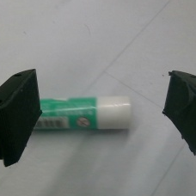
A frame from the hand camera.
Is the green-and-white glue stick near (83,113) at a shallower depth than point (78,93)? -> yep
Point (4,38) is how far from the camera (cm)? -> Around 21.3 cm.
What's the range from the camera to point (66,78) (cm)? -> I'd say 18.2 cm.
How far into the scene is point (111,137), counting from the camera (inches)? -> Approximately 6.1 in.
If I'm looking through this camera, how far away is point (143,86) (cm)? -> Approximately 17.2 cm.
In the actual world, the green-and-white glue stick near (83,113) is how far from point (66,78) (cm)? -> I get 5.5 cm.
